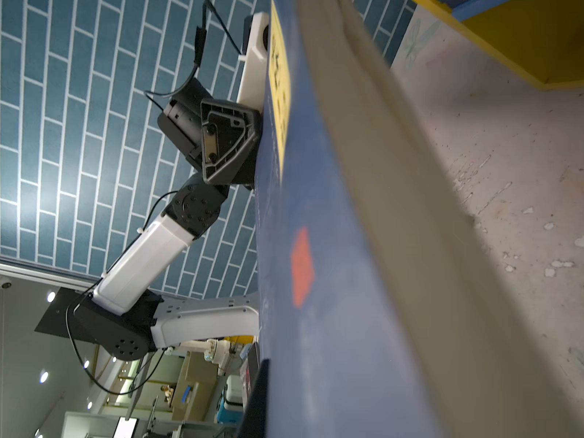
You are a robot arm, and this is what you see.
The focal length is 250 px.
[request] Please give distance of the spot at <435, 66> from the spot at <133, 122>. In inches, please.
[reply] roughly 25 in
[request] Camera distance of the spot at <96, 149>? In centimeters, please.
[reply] Maybe 58 cm.
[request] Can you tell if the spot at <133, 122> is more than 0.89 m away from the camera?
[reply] no
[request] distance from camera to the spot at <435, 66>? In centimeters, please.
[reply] It's 46 cm away.
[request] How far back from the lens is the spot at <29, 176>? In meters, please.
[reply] The spot at <29, 176> sits about 0.57 m away.
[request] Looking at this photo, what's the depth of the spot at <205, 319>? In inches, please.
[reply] Close to 15 in.
